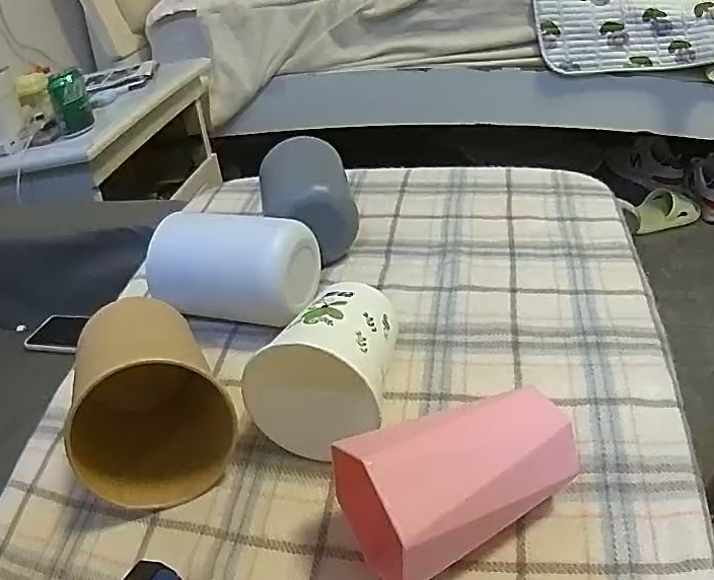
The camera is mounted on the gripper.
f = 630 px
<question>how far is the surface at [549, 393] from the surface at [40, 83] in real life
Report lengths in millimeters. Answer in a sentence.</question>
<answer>The estimated distance from the surface at [549, 393] to the surface at [40, 83] is 1247 millimeters.</answer>
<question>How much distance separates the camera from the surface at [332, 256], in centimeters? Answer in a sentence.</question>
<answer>The distance between the lens and the surface at [332, 256] is 45.6 centimeters.</answer>
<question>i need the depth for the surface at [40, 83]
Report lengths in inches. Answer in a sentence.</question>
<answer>Along the camera's viewing axis, the surface at [40, 83] is 45.6 inches out.</answer>
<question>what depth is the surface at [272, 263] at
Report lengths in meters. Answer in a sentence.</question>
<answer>The depth of the surface at [272, 263] is 0.375 meters.</answer>
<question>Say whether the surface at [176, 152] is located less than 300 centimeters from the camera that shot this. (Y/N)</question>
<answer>Y</answer>
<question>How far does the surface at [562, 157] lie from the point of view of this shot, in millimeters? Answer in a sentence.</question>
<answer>The surface at [562, 157] lies at roughly 1563 millimeters from the camera.</answer>
